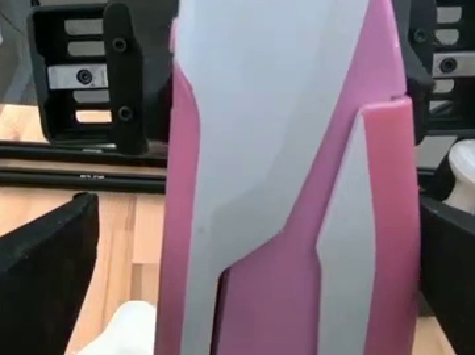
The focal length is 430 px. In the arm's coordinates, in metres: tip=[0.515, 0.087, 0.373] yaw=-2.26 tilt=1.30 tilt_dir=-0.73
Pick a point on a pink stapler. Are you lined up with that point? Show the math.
Pink stapler: pixel (288, 278)
Where the gripper would land if it went straight down: (254, 216)
Gap right in the image ≈ 0.004 m
Gap up in the image ≈ -0.022 m
Image right, in the arm's axes = (cos(yaw), sin(yaw)) = (cos(-2.26), sin(-2.26)) = (-0.636, -0.772)
Image up, in the arm's axes = (-sin(yaw), cos(yaw)) = (0.772, -0.636)
Move = gap right × image right + gap up × image up = 0.004 × (-0.636, -0.772) + (-0.022) × (0.772, -0.636) = (-0.020, 0.011) m
Target = tip + move = (0.515, 0.087) + (-0.020, 0.011) = (0.495, 0.098) m
Distance to move = √((-0.020)² + 0.011²) = 0.023 m
Lined up (within 0.02 m)? 0.023 ≥ 0.02, so no
